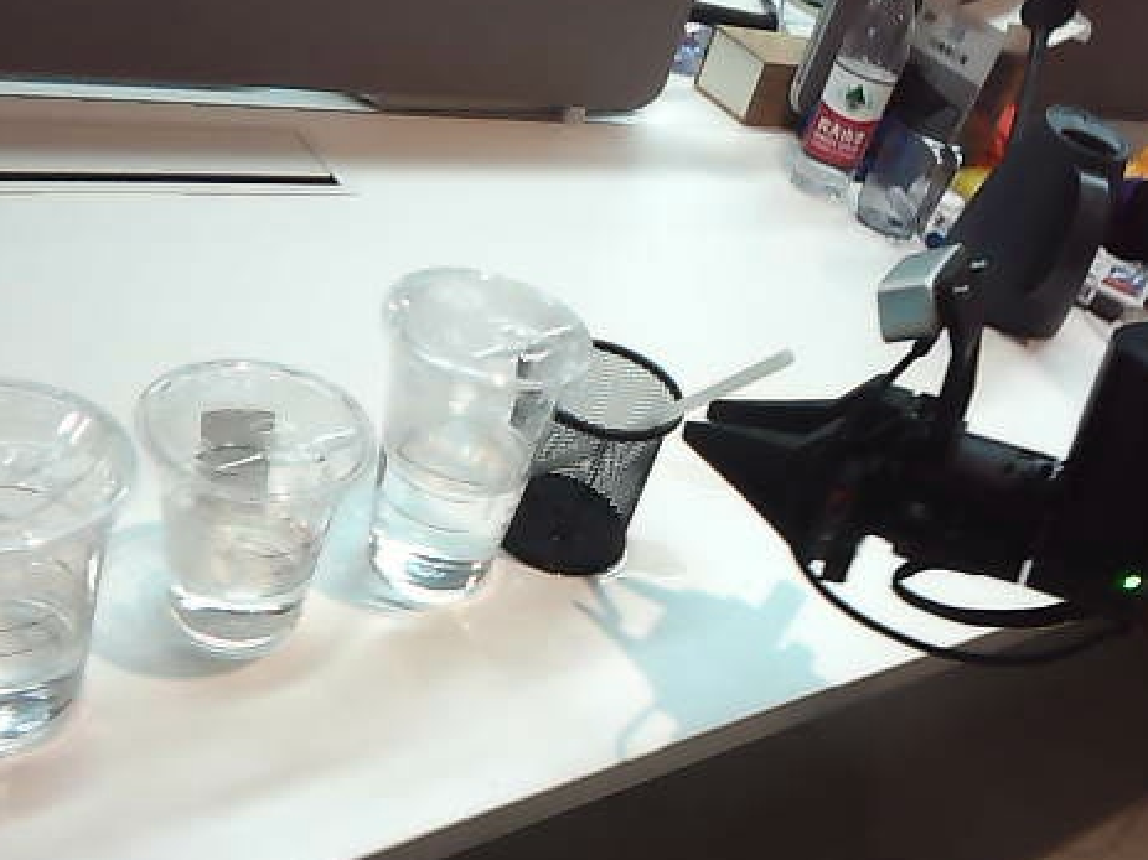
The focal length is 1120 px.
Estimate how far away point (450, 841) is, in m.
0.48
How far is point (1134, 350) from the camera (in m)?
0.42
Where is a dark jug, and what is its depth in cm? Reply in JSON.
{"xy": [1040, 214], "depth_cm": 100.6}
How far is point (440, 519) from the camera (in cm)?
53.4
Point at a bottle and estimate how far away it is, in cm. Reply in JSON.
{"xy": [871, 60], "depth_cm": 117.3}
